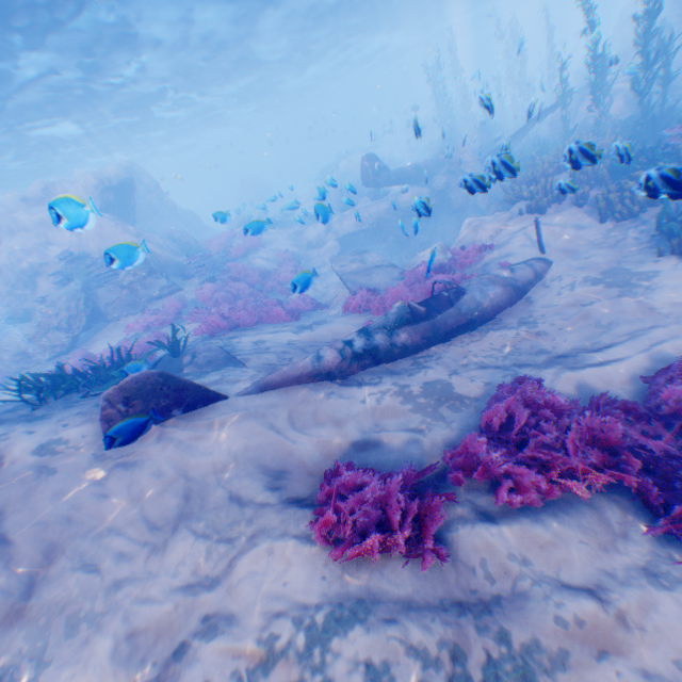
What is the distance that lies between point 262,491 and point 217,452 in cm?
105

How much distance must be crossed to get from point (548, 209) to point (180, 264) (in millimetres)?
16270

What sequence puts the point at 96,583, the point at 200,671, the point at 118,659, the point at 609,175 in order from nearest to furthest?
the point at 200,671, the point at 118,659, the point at 96,583, the point at 609,175

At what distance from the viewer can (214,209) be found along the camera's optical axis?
191ft

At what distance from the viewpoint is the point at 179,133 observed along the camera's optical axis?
3994cm

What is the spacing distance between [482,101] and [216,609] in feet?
27.7

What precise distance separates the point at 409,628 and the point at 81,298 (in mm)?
16347

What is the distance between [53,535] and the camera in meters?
4.36

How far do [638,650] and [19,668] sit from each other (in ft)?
19.1

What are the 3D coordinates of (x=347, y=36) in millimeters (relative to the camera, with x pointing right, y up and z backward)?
(662, 29080, -32594)

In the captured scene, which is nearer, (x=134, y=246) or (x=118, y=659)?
(x=118, y=659)

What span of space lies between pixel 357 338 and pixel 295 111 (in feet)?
229

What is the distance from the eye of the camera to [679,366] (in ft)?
15.9

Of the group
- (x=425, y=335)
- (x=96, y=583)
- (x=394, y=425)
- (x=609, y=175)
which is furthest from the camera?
(x=609, y=175)

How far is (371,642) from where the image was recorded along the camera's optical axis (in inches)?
123

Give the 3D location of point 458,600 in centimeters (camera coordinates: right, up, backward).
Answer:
(114, -252, -331)

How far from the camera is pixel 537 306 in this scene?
774cm

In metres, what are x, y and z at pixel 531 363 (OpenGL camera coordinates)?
(3.48, -0.42, -6.25)

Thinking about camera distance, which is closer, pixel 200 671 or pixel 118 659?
pixel 200 671

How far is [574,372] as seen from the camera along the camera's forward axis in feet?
19.0

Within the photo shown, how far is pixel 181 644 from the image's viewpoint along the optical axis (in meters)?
3.33

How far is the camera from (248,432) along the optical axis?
5.35m

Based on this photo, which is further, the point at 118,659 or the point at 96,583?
the point at 96,583
